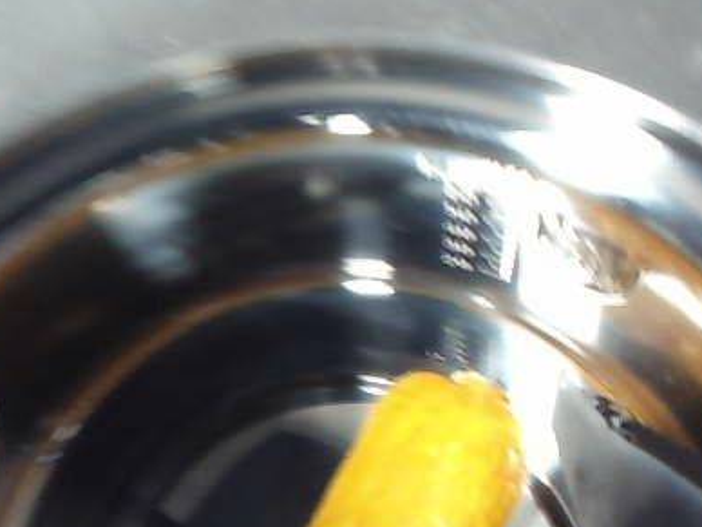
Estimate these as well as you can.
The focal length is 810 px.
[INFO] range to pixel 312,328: 22.3 cm
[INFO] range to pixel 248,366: 22.6 cm
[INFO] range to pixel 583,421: 12.6 cm
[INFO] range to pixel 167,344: 21.7 cm
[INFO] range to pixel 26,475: 20.0 cm
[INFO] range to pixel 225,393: 22.7 cm
